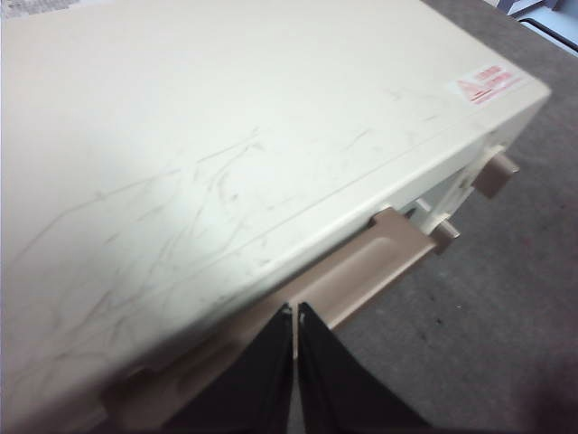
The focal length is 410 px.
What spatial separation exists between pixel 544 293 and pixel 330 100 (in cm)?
34.4

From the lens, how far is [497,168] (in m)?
0.26

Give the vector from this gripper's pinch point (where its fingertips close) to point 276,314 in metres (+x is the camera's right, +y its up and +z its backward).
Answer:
(-0.005, 0.001, 0.024)

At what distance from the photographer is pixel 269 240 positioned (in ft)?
0.48

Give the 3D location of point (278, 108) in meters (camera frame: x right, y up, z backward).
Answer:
(-0.008, 0.051, -0.192)

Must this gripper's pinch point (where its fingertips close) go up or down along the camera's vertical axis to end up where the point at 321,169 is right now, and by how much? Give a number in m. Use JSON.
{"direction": "up", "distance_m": 0.047}

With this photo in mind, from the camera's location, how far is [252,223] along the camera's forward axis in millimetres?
150

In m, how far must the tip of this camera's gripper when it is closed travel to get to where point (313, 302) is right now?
0.02

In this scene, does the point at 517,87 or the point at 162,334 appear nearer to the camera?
the point at 162,334

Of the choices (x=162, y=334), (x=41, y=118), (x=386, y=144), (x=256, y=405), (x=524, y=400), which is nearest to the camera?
(x=256, y=405)

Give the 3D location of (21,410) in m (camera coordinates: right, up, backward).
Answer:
(-0.071, -0.050, -0.105)

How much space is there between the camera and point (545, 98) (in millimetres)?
246

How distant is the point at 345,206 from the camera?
163mm

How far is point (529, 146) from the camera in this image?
561 mm

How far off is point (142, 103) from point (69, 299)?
9.2 cm

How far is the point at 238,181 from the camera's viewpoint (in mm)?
161

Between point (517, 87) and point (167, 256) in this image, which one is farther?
point (517, 87)

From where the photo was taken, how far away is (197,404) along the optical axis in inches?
2.82

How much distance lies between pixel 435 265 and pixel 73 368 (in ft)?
1.19

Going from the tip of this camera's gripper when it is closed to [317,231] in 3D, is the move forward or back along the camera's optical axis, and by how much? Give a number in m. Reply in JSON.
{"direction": "forward", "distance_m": 0.021}

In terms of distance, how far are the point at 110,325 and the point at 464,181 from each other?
22.6 cm

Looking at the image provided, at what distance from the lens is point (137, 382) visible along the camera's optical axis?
12.4cm

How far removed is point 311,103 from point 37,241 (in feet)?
0.42

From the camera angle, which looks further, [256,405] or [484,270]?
[484,270]

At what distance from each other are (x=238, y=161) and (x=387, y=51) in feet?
0.42

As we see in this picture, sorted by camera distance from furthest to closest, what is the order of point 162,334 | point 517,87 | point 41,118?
point 517,87
point 41,118
point 162,334

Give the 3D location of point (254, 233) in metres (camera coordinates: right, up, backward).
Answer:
(-0.015, -0.006, -0.148)
